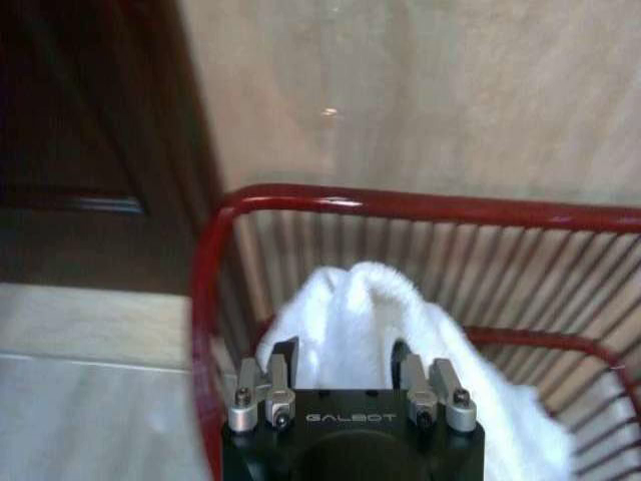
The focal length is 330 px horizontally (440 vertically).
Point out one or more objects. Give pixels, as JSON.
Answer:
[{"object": "towel", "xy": [350, 306]}]

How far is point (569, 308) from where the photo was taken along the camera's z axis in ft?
1.06
